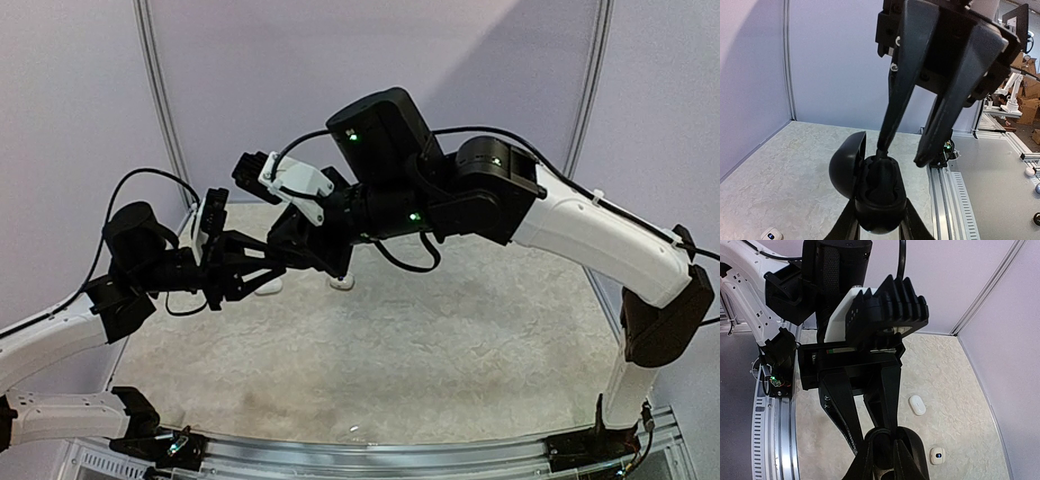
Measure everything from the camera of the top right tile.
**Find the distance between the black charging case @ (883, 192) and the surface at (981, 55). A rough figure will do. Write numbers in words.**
Seventy-seven millimetres

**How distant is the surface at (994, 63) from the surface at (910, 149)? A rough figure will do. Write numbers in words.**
Six hundred nineteen millimetres

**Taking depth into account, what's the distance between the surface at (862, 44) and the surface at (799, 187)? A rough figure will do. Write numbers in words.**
Six hundred forty-four millimetres

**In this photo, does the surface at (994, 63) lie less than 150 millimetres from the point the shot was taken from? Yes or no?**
Yes

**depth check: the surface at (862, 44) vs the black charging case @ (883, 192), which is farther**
The surface at (862, 44)

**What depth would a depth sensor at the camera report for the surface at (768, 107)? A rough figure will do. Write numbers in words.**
Seven hundred sixteen millimetres

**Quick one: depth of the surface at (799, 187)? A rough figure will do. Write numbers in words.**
Four hundred sixty-three millimetres

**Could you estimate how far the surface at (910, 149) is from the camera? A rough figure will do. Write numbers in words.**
Six hundred eighty-four millimetres

